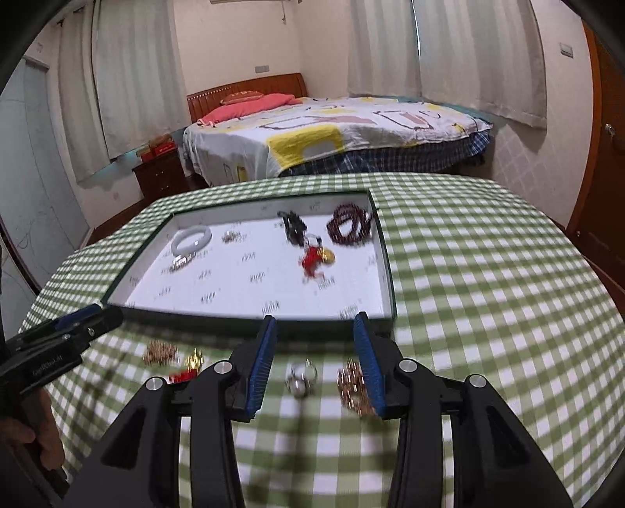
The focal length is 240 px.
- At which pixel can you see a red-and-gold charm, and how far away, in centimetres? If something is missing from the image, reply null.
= (315, 259), 25.7 cm
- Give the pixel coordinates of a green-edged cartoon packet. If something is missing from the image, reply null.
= null
